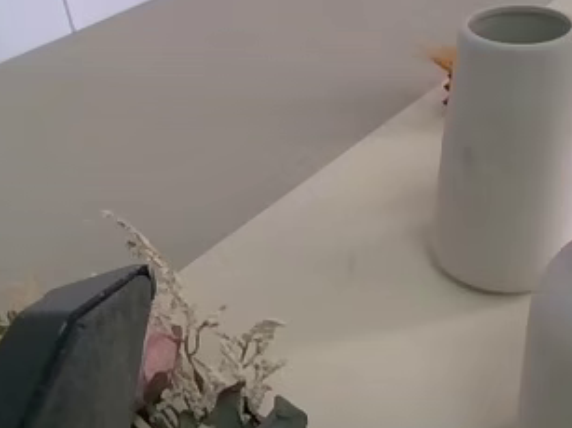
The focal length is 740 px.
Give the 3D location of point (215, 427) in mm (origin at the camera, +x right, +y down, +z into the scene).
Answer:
(-27, 81, 275)

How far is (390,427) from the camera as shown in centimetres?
33.1

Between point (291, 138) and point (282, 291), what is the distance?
0.172 metres

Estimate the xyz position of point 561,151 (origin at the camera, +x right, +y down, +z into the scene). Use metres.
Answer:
(0.134, -0.030, 0.350)

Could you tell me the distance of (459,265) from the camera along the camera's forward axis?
391 millimetres

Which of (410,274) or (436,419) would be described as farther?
(410,274)

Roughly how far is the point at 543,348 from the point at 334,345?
151 millimetres

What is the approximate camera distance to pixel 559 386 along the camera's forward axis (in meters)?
0.240

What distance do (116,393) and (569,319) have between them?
18.5 centimetres

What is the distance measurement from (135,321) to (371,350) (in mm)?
289

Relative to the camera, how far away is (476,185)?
36.1cm

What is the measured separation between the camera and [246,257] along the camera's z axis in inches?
17.72

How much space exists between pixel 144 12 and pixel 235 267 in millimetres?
468

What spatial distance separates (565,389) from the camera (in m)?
0.239

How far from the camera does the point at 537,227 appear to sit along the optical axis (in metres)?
0.366

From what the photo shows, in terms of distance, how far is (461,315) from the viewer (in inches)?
15.10

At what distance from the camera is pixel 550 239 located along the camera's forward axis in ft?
1.218

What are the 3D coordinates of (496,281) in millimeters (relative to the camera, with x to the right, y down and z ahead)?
(111, 36, 381)
